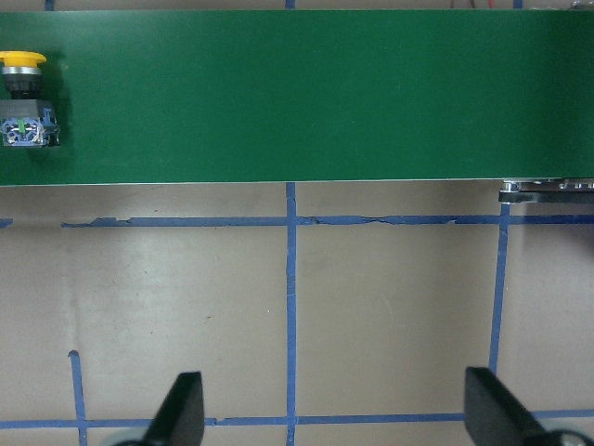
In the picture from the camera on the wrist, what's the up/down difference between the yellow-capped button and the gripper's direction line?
According to the wrist camera, the yellow-capped button sits relative to the claw's center line at 174 mm up.
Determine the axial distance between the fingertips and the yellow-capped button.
For the fingertips to be even with the yellow-capped button, the arm must advance 217 mm.
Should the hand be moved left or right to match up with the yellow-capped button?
To center on the yellow-capped button, the arm must translate left.
